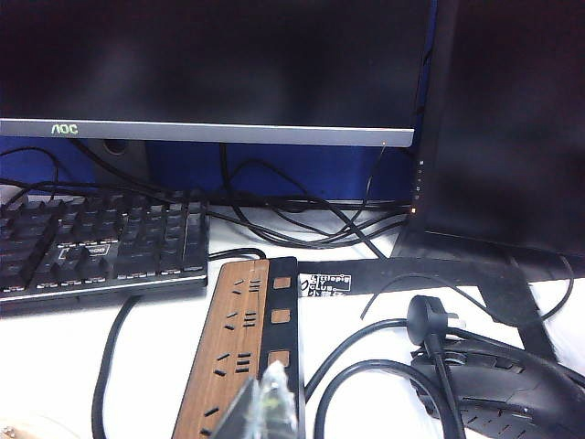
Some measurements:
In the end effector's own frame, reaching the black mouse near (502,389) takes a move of 13.3cm to the right, 14.3cm down and 10.5cm forward.
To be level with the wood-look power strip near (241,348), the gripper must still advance 12.9cm.
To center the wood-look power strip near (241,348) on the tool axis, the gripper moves 3.1cm to the left and 13.9cm down.
